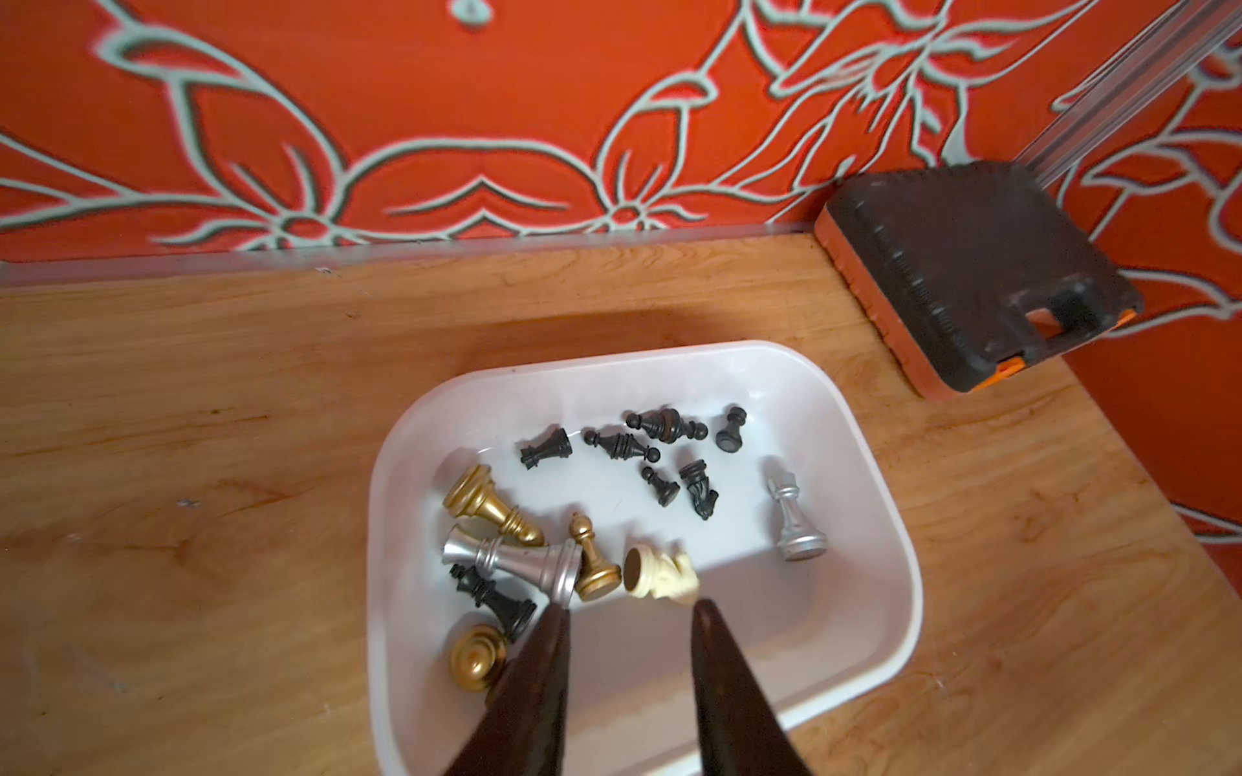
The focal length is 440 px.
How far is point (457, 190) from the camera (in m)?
0.305
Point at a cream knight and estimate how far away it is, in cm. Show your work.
Location: (661, 570)
Endpoints: (623, 566), (697, 576)
Size in the image = sqrt((697 - 623)**2 + (576 - 566)**2) = 75 px
True size ~ 4.3 cm
Depth = focal length * true size / size in the image = 440 * 4.3 / 75 = 25.2 cm
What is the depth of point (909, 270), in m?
0.345
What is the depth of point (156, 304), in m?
0.248
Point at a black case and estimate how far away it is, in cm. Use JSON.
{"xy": [975, 269], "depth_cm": 36.0}
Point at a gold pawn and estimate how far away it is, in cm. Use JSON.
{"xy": [590, 557], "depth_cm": 22.4}
